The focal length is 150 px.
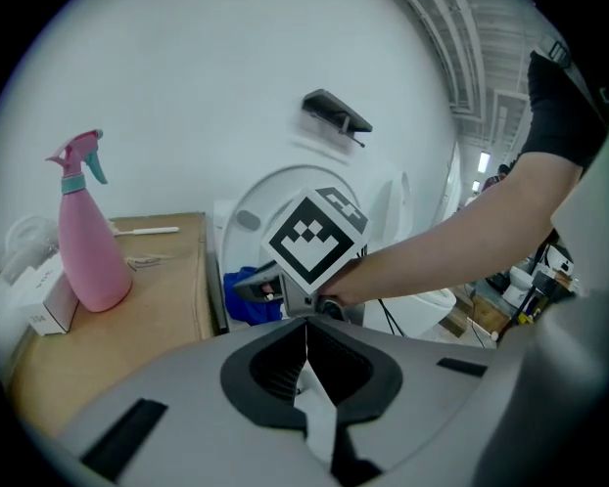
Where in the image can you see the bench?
(160, 305)

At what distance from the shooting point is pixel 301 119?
433 mm

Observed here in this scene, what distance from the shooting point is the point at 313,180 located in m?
0.27

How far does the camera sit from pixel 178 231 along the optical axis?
29.2 centimetres

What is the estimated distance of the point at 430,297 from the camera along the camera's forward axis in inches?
24.60

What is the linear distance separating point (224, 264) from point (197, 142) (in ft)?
1.20

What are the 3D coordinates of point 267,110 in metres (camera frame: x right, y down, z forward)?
(-0.116, -0.417, 0.367)

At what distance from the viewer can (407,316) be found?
27.97 inches

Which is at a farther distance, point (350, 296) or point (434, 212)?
point (434, 212)

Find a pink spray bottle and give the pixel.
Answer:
(86, 236)

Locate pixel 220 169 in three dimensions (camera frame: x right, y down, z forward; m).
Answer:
(-0.250, -0.221, 0.383)

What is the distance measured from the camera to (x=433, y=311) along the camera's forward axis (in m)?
0.61

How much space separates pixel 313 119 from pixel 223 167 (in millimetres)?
366

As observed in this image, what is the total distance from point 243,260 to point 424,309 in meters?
0.92

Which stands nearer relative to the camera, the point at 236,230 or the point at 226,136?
the point at 236,230

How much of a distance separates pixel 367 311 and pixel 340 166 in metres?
0.89

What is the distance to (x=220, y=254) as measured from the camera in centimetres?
21.8

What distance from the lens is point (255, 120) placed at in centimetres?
36.5

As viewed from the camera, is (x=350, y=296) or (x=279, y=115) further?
(x=279, y=115)
